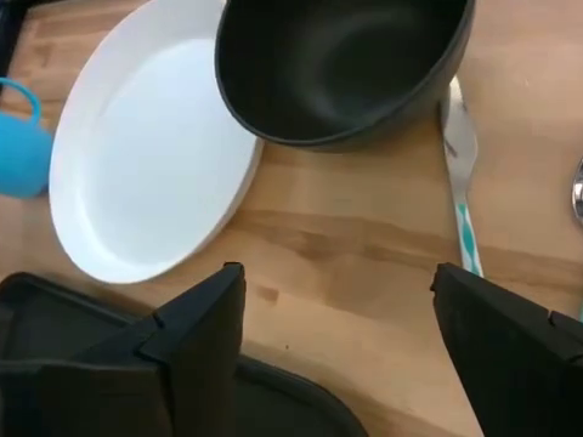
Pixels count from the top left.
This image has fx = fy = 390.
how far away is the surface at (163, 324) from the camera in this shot I'd estimate 7.2 cm.
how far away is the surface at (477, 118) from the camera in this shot I'd estimate 22.6 cm.
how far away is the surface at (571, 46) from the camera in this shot I'd estimate 20.7 cm.
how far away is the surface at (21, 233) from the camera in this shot I'd estimate 45.8 cm.
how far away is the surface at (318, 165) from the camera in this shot I'd estimate 27.4 cm.
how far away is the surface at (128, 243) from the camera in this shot I'd estimate 36.2 cm.
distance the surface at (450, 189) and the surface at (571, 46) About 10.1 cm, straight-line.
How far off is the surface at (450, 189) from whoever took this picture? 22.6 cm.
